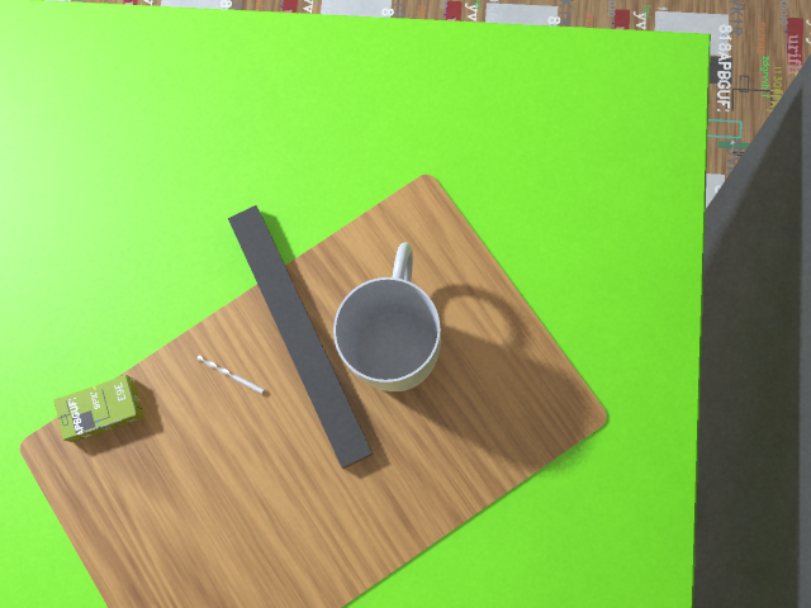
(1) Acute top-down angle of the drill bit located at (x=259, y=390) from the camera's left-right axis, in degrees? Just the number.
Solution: 28
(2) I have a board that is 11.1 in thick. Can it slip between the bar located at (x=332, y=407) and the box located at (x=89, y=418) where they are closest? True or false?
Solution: false
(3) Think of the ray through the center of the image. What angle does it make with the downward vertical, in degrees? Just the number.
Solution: 14
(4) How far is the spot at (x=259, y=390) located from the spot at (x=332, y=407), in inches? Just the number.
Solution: 2.7
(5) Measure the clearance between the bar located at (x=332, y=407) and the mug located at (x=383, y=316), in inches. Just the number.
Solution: 0.7
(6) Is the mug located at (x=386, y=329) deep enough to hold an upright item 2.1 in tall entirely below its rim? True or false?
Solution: true
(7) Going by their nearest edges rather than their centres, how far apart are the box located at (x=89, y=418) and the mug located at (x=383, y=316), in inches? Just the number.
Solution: 7.5
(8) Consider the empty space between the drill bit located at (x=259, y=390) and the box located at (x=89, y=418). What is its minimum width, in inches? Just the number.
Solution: 2.3
